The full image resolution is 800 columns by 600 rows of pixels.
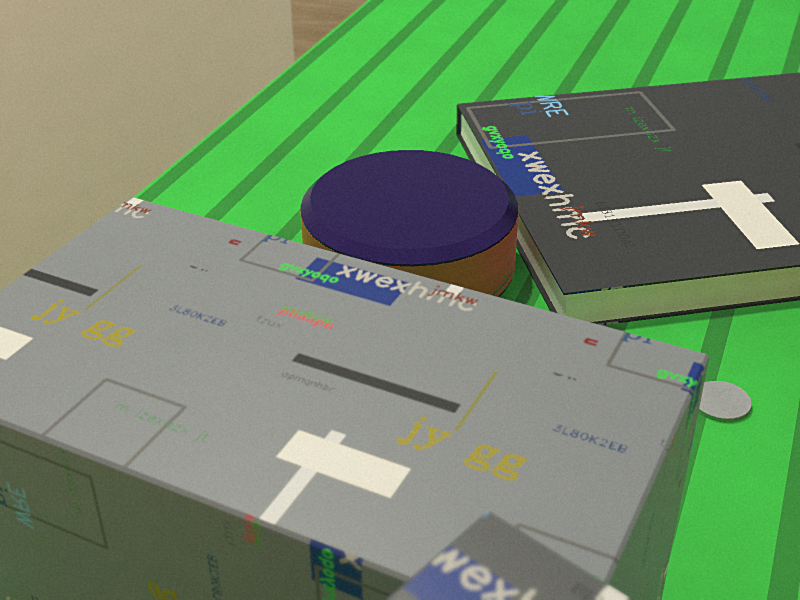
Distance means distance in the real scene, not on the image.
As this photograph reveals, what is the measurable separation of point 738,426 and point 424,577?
241 mm

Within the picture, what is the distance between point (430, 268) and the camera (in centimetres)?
40.1

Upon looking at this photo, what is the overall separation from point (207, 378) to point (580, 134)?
1.005 feet

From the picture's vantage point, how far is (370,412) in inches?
9.49

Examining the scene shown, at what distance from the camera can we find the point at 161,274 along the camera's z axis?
0.936ft

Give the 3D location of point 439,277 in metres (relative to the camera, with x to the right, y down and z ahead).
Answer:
(0.014, -0.008, 0.404)

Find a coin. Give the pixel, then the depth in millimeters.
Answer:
[724, 402], 381 millimeters

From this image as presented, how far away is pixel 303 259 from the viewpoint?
291 millimetres

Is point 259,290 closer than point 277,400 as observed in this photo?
No

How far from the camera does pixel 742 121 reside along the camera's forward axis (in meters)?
0.524

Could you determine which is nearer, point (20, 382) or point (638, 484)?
point (638, 484)

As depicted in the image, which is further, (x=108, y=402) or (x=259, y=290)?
(x=259, y=290)

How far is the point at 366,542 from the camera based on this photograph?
210mm

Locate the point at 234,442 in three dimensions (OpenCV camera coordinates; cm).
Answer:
(-3.5, 3.0, 23.3)

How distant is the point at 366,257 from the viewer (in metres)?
0.402

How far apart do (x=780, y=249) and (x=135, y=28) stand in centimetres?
66.4

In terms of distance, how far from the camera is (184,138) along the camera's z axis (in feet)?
3.453
